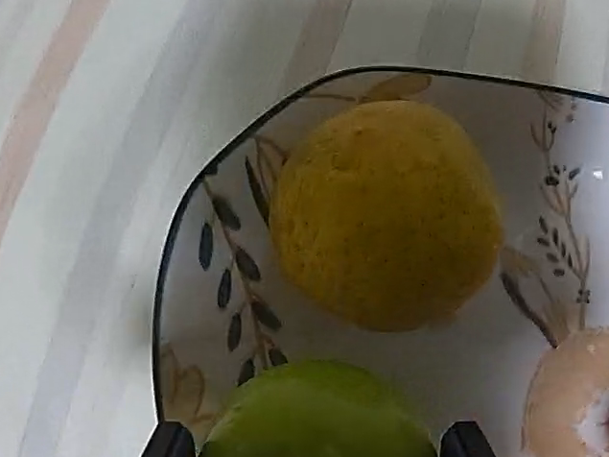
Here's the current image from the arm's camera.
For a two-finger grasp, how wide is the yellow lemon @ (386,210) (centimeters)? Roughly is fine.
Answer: 5 cm
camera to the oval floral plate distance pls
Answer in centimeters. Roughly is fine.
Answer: 18 cm
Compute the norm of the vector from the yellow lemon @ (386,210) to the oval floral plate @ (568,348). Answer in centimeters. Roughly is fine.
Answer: 10 cm
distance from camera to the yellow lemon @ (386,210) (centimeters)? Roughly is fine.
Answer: 12 cm
